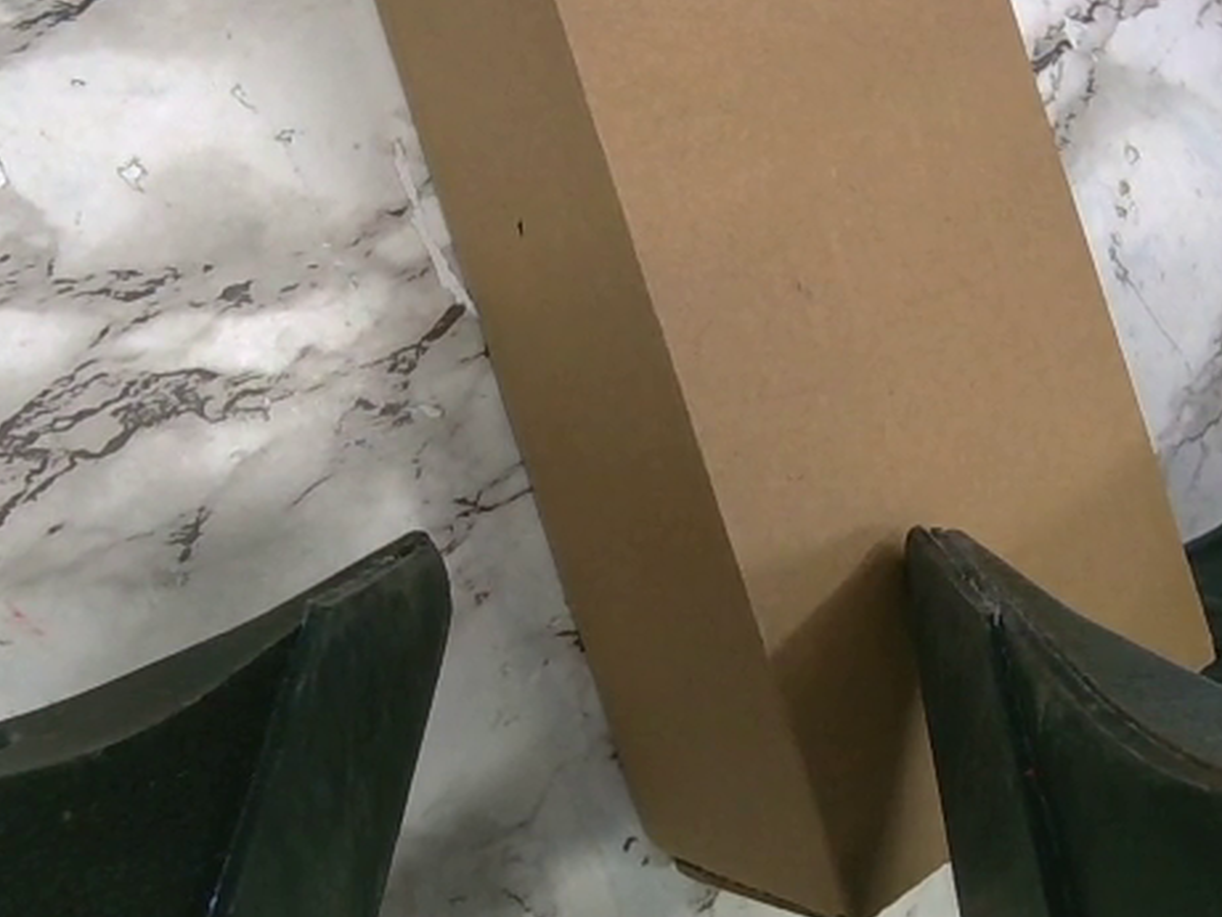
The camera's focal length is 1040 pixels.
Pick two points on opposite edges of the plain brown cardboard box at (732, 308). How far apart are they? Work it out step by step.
Real size ≈ 10.2 cm
Endpoints: (502, 382), (1070, 200)
Size in the image = √((1070 - 502)² + (382 - 200)²) = 596 px
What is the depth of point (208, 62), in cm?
15.7
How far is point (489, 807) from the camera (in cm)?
16.3
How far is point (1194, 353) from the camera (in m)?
0.289
